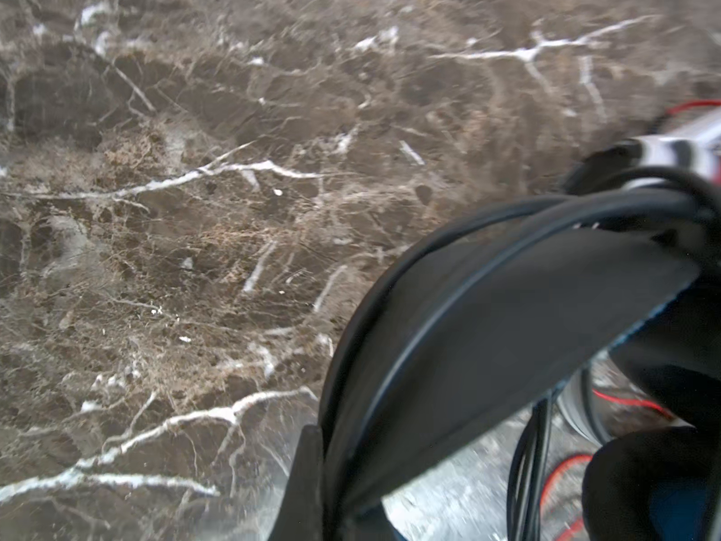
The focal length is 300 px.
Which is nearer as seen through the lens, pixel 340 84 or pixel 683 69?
pixel 340 84

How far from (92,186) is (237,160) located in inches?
4.04

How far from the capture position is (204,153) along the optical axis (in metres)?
0.220

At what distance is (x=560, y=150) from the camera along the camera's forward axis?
0.305m

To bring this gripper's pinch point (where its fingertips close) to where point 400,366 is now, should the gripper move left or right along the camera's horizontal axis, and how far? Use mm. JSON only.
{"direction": "right", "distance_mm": 20}

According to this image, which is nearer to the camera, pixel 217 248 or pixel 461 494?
pixel 217 248

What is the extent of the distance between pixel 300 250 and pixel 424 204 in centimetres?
11.0

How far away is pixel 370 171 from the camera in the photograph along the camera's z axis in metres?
0.253

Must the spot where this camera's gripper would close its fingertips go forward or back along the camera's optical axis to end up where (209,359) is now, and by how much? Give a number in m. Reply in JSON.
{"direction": "forward", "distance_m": 0.108}

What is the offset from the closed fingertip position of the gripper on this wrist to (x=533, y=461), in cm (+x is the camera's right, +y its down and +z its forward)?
(8.4, 2.6, 4.5)

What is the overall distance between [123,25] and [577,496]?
0.498 meters

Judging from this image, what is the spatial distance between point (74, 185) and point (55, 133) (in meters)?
0.040

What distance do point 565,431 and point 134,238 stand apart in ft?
1.187

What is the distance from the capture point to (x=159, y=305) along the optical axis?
0.649ft

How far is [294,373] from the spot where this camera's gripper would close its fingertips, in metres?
0.129

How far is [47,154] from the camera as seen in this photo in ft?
0.627

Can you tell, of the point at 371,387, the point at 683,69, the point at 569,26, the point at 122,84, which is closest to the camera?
the point at 371,387

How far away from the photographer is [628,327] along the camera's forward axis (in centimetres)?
6.9

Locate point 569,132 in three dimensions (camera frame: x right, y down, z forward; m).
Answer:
(0.196, -0.123, 0.311)

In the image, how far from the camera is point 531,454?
13.9 cm

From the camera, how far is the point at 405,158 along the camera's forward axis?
263 millimetres

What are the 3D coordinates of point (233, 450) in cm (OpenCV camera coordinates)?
(-8.8, 11.5, 19.8)

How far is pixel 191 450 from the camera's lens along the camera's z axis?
0.191m

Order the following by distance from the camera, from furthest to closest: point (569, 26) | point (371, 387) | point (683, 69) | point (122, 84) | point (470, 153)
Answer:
point (683, 69)
point (569, 26)
point (470, 153)
point (122, 84)
point (371, 387)

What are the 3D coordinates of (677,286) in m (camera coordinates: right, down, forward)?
(0.069, 0.003, 0.075)

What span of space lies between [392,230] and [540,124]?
7.08 inches
